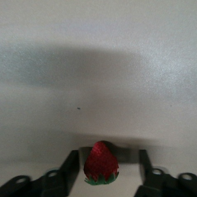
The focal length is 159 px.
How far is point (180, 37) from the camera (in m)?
0.140
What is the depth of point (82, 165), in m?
0.163
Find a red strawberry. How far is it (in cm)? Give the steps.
Position in the image: (101, 162)
Edge pixels: (84, 164), (117, 161)
Apparent size = sqrt((117 - 84)^2 + (164 - 161)^2) = 33 px
Physical size: about 3.1 cm
Distance = focal length * physical size / apparent size = 159 * 3.1 / 33 = 14.9 cm
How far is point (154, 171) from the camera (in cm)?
11.5
